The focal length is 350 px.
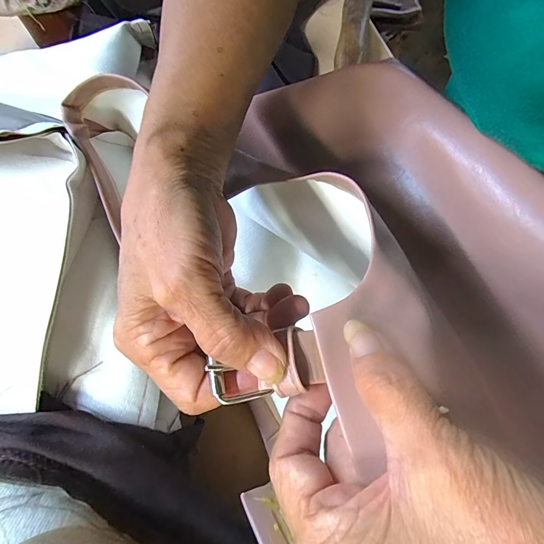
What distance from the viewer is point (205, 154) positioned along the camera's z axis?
15.5cm

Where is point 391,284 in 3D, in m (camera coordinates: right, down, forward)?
(0.051, 0.005, 0.152)

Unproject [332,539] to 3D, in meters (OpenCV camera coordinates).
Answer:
(0.016, 0.069, 0.099)

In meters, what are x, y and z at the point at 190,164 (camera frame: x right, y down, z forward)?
(-0.036, -0.047, 0.145)

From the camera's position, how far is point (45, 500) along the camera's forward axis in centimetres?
14.6

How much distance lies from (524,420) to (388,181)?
16.5 centimetres

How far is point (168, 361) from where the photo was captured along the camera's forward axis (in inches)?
5.43

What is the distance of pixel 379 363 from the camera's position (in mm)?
122

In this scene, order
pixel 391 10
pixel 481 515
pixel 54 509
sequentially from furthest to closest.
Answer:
pixel 391 10 > pixel 54 509 > pixel 481 515

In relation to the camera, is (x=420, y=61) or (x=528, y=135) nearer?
(x=528, y=135)

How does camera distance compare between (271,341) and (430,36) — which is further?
(430,36)

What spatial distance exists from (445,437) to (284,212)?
15.5 cm

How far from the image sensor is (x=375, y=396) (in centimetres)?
11.5

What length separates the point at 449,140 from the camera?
9.11 inches

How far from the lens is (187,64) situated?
0.509 feet

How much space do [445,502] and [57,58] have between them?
1.208ft

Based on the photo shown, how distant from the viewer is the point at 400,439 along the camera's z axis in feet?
0.346

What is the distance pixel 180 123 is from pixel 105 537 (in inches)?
7.07

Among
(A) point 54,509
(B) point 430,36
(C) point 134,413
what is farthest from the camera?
(B) point 430,36

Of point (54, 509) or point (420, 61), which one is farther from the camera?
point (420, 61)

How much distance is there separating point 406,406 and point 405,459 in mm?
13

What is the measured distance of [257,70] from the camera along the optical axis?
0.586 ft

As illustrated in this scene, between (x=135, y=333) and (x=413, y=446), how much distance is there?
0.100 m
